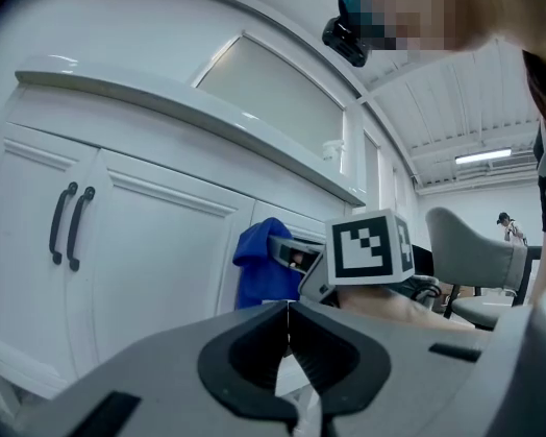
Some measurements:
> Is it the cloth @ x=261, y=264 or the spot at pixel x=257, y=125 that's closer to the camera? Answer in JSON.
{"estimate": "cloth @ x=261, y=264"}
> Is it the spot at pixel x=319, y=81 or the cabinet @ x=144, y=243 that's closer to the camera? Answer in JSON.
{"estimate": "cabinet @ x=144, y=243"}
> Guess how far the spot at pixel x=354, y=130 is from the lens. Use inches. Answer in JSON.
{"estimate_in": 61.2}
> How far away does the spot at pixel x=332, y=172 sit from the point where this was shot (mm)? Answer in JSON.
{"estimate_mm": 378}
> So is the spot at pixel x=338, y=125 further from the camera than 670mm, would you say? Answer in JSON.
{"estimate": true}
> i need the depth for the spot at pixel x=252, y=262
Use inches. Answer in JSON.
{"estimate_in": 9.0}
